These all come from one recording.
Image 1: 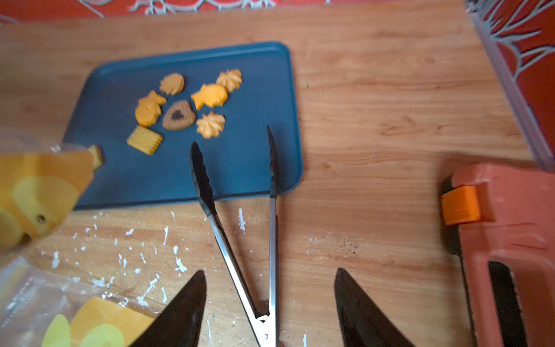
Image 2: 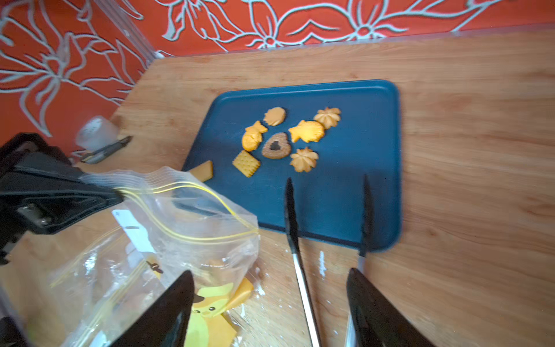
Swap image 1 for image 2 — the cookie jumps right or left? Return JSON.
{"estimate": "right"}
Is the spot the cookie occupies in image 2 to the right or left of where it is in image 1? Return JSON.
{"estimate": "right"}
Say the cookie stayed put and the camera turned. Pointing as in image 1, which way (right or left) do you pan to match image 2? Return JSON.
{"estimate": "left"}
